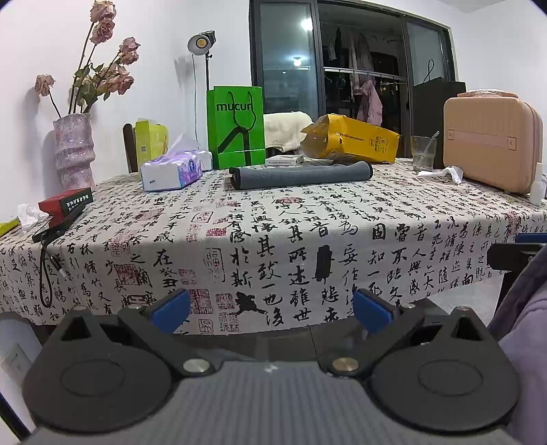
What's the length of the vector from the calligraphy tablecloth at (274, 219) to the vase at (74, 151)?

~24.1 inches

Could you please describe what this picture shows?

A gripper's two dark, rounded fingers with blue edges are in front of a table covered with a patterned cloth, which holds a vase of flowers, a tissue box, a yellow bag, a tan case and other items, with a mirrored wardrobe behind.

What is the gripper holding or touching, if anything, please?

Nothing at all

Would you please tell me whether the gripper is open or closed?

The gripper is open.

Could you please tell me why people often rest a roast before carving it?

Resting lets the juices settle, so the meat stays moister when it's cut.

